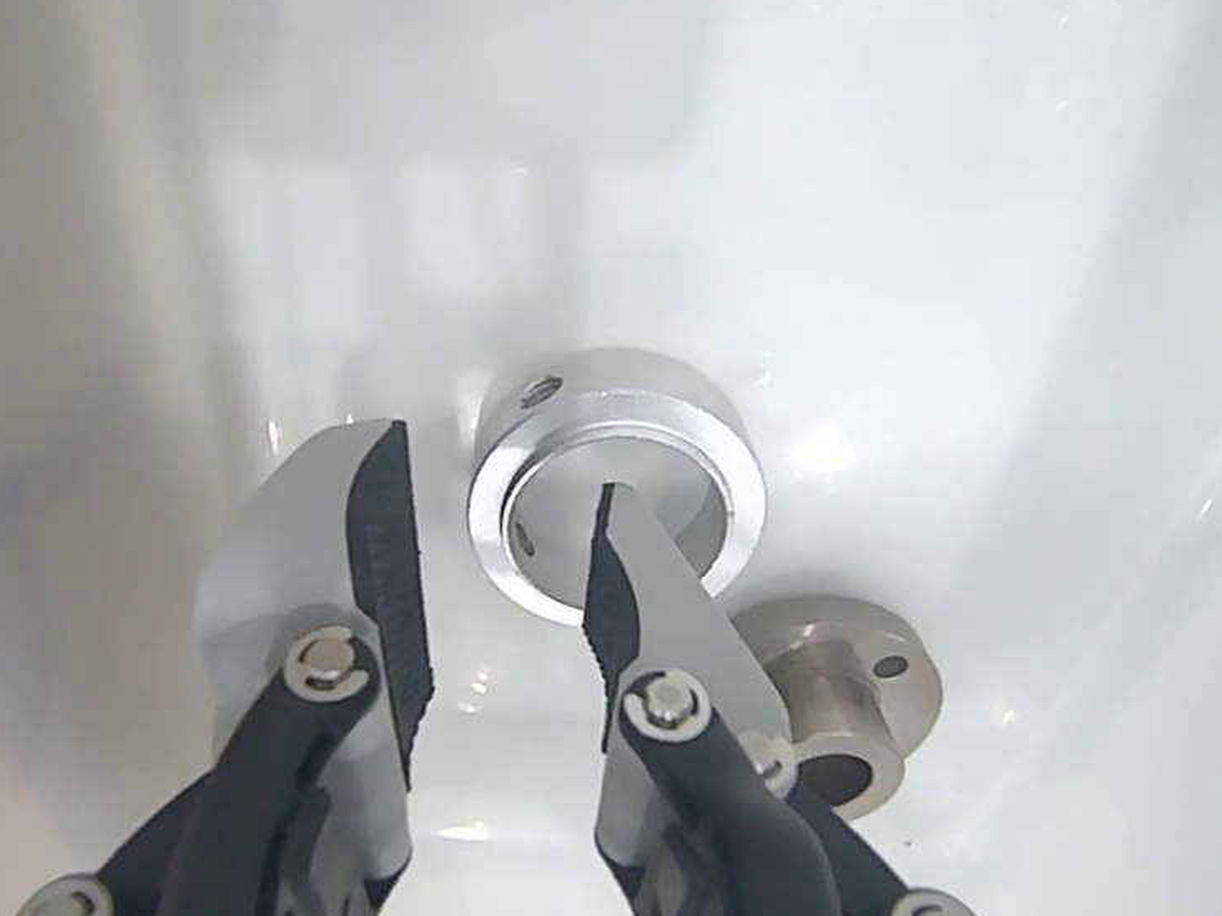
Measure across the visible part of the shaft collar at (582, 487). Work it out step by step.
Physical size ≈ 4.9 cm
Edge pixels: (464, 517), (750, 446)
Apparent size = √((750 - 464)² + (517 - 446)²) = 295 px
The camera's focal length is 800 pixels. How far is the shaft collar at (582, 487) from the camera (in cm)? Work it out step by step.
Depth = focal length × physical size / apparent size = 800 × 4.9 / 295 = 13.3 cm
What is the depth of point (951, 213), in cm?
11.7
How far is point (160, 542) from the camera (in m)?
0.127
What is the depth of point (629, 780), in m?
0.085
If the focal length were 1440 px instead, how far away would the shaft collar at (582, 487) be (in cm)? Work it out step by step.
Depth = focal length × physical size / apparent size = 1440 × 4.9 / 295 = 23.9 cm
